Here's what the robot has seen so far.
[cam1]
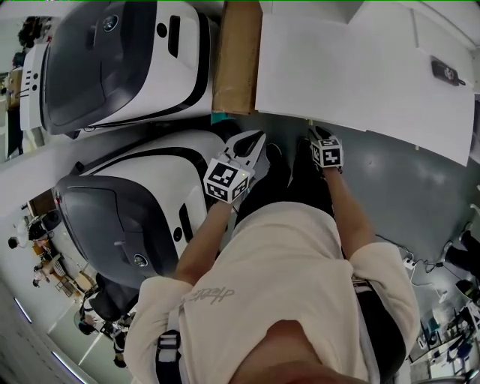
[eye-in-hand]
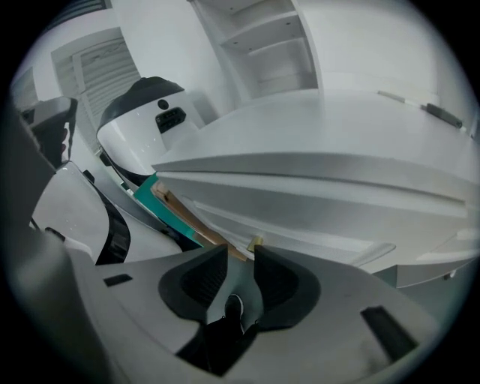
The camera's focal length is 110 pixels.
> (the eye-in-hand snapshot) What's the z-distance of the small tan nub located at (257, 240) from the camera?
15.4 cm
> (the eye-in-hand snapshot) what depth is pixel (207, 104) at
67.0 cm
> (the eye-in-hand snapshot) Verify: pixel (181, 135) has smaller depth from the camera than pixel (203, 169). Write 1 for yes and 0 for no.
0
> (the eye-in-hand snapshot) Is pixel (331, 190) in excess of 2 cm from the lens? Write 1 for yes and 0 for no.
1
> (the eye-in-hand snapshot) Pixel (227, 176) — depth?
9.5 cm
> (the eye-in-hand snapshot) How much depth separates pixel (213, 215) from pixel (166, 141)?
24.8 cm
